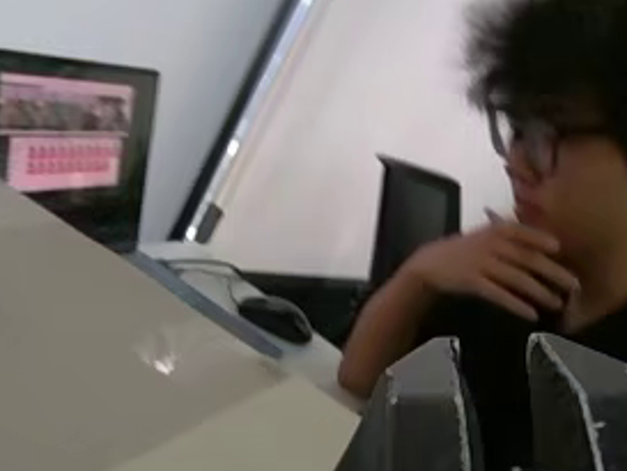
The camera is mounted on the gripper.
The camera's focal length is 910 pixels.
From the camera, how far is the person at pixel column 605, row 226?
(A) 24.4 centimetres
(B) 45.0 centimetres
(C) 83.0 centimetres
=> (C) 83.0 centimetres
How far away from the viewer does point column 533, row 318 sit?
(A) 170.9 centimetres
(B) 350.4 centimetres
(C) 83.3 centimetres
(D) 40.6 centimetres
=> (C) 83.3 centimetres
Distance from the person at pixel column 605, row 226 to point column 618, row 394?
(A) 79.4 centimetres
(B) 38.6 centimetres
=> (A) 79.4 centimetres
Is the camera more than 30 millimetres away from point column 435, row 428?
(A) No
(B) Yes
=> (B) Yes
